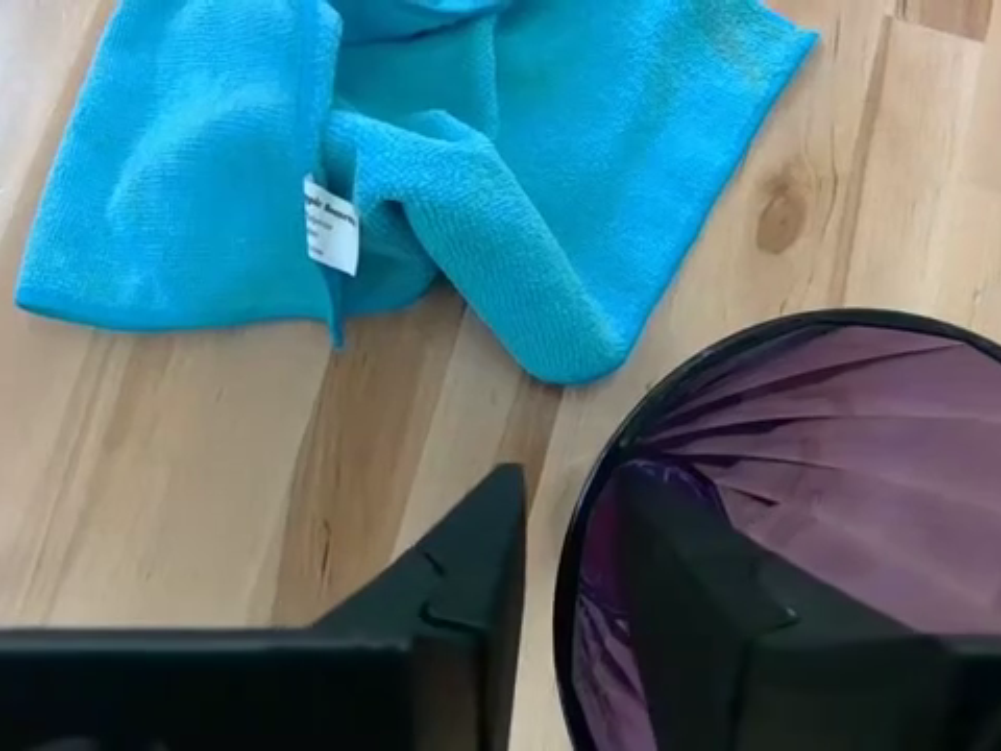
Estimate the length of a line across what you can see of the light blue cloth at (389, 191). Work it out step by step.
Actual size ~ 25.1 cm
Edge pixels: (46, 191), (718, 191)
Size in the image = 718 - 46 = 672 px
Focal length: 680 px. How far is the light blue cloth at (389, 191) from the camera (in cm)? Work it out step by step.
Depth = focal length * actual size / size in the image = 680 * 25.1 / 672 = 25.4 cm
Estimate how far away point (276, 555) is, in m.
0.24
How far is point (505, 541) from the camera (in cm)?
7.5
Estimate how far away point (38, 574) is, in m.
0.24
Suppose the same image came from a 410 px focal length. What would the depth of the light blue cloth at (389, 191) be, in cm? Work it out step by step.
Depth = focal length * actual size / size in the image = 410 * 25.1 / 672 = 15.3 cm
